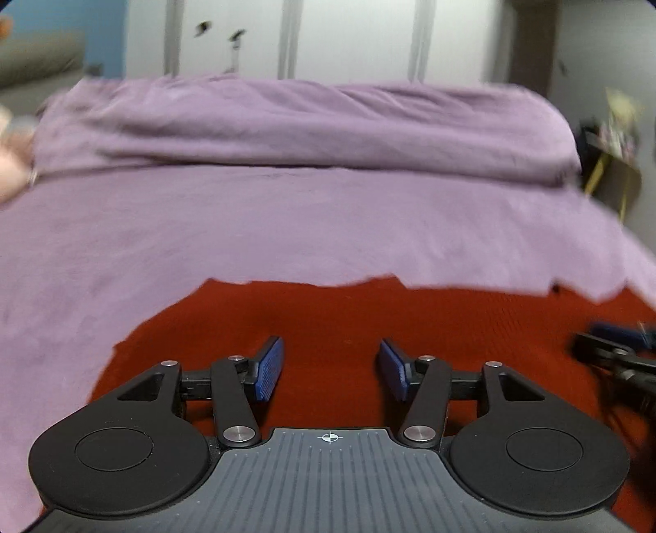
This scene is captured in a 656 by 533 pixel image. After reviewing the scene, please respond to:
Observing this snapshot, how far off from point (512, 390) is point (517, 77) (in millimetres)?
3911

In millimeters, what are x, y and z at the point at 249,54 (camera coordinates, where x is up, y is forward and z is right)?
(1391, 1571, -525)

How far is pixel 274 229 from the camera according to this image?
1.006ft

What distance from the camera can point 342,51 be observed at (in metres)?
1.558

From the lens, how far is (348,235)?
0.308 metres

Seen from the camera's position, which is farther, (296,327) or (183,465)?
(296,327)

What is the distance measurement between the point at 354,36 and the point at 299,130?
159.5 centimetres

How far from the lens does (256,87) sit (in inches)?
25.26

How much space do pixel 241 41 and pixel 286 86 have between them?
142.5 centimetres

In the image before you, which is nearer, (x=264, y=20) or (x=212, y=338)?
(x=212, y=338)

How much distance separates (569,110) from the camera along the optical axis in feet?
5.813

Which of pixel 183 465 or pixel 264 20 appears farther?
pixel 264 20

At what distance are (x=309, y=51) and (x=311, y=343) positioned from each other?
6.540 feet

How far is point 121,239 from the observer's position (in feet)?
0.886

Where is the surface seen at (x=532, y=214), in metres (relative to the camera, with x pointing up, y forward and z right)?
(0.091, 0.418, 0.331)

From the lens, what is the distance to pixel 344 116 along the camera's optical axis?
1.895 feet

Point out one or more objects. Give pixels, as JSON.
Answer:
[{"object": "red knit garment", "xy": [410, 320]}]

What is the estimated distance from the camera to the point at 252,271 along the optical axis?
9.74 inches
